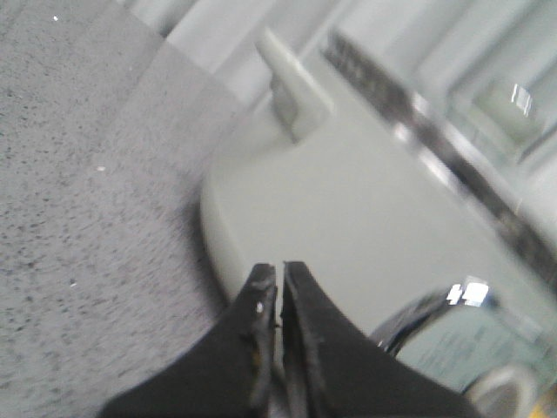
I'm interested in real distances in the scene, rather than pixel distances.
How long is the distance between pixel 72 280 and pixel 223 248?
2.96 inches

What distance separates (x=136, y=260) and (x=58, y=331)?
2.57 inches

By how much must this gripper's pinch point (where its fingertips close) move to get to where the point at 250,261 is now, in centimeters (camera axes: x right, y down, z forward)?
(-1.5, 0.4, 10.9)

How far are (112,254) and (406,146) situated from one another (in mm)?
157

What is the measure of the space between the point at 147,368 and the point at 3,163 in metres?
0.125

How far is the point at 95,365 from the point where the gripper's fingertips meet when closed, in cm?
10.0

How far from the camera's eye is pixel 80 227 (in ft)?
0.729

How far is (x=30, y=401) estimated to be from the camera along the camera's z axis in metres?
0.147

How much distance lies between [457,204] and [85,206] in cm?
19.0

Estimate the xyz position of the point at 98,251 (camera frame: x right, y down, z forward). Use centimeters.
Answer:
(-9.2, 3.0, 22.0)

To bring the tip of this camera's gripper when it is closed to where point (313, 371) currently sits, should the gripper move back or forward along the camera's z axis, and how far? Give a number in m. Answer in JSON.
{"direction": "back", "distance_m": 0.054}

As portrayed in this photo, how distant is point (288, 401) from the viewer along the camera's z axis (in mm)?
242

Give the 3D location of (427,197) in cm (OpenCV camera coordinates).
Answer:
(6.6, 0.3, 19.2)

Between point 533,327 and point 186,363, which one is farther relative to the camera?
point 533,327

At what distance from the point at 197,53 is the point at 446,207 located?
0.526 meters

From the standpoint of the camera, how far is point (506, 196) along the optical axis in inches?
7.43

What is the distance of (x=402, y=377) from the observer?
0.060 meters

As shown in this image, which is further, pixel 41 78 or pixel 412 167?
pixel 41 78

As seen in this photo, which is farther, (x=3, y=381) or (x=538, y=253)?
(x=538, y=253)

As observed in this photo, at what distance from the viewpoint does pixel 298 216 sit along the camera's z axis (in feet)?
0.722

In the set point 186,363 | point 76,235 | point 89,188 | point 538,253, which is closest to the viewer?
point 186,363

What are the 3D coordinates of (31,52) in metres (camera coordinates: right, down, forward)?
(-0.183, -0.103, 0.321)

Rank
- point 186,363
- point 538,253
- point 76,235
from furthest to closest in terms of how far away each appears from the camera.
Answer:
1. point 76,235
2. point 538,253
3. point 186,363

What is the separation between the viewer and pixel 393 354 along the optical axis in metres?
0.193

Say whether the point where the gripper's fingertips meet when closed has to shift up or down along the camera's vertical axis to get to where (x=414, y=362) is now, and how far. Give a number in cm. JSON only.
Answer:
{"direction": "down", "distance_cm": 4.4}

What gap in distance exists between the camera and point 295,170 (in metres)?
0.226

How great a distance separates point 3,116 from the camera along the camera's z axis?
0.244 metres
